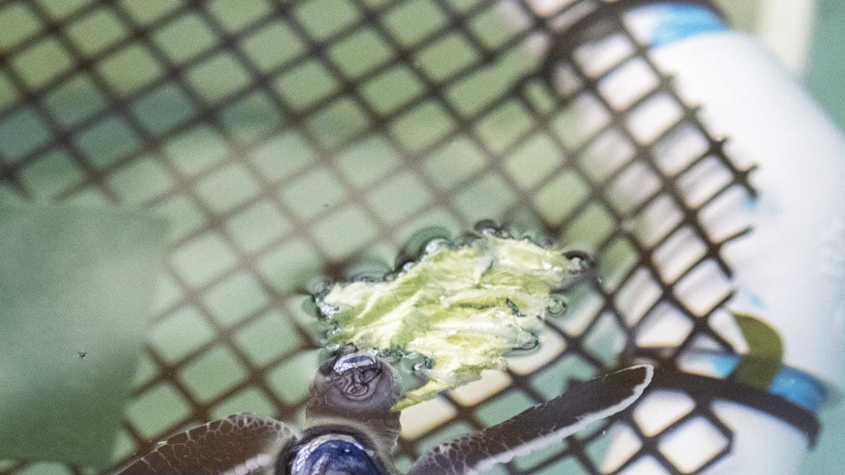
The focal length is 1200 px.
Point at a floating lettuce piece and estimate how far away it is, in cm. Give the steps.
Location: (454, 306)
Opposite edges: (330, 339), (580, 270)
Apparent span = √((580 - 330)² + (339 - 270)²) = 259 px
Physical span ≈ 4.7 cm
Depth = focal length × physical span / apparent span = 1200 × 4.7 / 259 = 21.8 cm
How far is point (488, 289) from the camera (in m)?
0.215
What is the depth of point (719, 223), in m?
0.217
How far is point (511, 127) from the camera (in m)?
0.246
